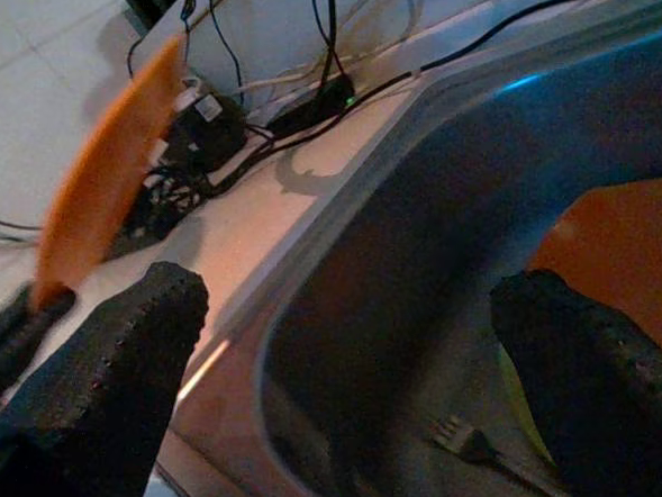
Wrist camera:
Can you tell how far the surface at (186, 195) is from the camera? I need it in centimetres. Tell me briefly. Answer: It's 66.9 cm away.
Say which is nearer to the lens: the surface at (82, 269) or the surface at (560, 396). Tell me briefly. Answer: The surface at (560, 396).
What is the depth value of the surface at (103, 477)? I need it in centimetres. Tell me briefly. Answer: Somewhere near 6.2 cm.
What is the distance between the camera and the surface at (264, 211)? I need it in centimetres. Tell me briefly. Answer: Estimated at 48.1 cm.
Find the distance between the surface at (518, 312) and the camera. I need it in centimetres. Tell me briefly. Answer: Around 9.2 cm.
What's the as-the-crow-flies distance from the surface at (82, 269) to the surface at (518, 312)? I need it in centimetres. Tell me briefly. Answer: Best guess: 23.9 cm.
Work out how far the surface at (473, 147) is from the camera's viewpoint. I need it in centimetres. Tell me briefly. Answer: 40.3 cm.
